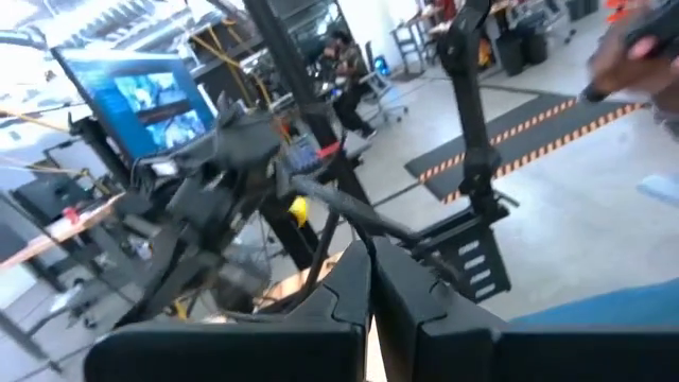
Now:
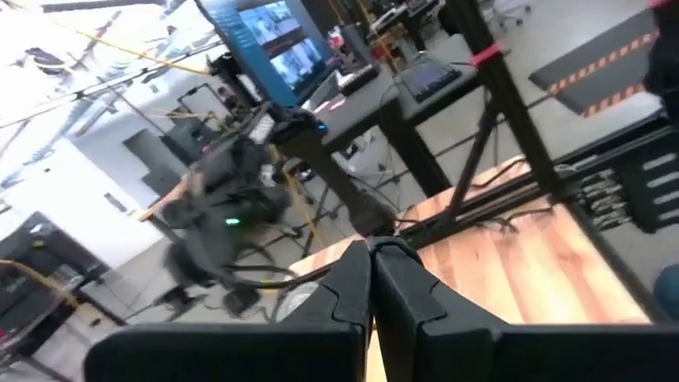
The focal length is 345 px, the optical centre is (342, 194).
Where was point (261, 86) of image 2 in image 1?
[126, 153]
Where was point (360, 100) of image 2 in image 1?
hidden
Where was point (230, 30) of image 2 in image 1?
[99, 93]
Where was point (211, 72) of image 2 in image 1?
[72, 132]
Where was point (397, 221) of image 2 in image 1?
[261, 298]
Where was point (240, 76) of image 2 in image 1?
[107, 139]
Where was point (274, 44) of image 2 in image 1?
[151, 112]
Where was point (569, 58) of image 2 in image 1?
[434, 154]
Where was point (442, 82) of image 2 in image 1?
[314, 165]
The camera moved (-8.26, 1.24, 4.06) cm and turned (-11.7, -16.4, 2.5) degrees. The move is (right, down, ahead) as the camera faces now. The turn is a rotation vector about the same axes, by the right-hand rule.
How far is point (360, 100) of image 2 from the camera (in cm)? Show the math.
Match in image 1: hidden, so can't triangulate
Depth by eye ≈ 127.0 cm
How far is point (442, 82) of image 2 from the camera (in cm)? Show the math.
Match in image 1: (314, 165)
Lens distortion: small
Corrected for the turn = (314, 165) rotated by (11.7, 16.4, -2.5) degrees = (412, 89)
Parallax in x = 412 - 442 = -30 px
Pixels from centre = 412 - 342 = 70 px
Depth = (focal length × move right - pixels from centre × move ahead) / parallax = (345 × (-8.26) - 70 × 4.06) / (-30) = (-2849.7 - 284.2) / (-30) = -3133.9 / (-30) = 104.5 cm
